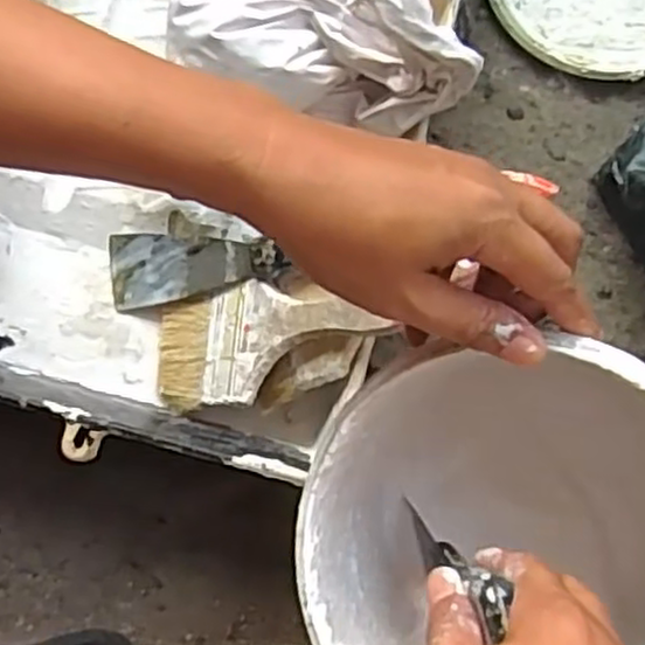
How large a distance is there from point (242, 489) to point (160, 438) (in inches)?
3.28

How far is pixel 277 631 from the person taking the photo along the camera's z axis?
0.525 metres

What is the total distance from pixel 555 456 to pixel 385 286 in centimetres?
26.2

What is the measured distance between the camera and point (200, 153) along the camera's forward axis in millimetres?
285

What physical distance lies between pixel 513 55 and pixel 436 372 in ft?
0.823

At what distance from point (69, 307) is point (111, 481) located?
0.386 ft

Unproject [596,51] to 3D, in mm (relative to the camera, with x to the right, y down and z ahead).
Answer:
(206, -203, 583)

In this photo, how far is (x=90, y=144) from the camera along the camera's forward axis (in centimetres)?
28.9

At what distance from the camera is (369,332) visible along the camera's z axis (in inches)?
17.94

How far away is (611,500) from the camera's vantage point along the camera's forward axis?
1.621 feet

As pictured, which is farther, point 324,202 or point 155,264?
point 155,264

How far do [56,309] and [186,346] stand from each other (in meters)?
0.099

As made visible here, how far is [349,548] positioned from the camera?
41.3 centimetres

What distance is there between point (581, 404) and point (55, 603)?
34.7cm

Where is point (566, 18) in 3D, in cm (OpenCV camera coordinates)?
(18.6, -23.2, 59.2)

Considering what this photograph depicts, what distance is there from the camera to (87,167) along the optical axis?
0.312 m

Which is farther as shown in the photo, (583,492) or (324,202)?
(583,492)

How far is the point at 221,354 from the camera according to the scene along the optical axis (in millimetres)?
518

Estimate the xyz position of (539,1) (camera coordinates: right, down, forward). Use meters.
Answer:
(0.167, -0.247, 0.595)

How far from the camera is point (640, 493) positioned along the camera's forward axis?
1.603 feet
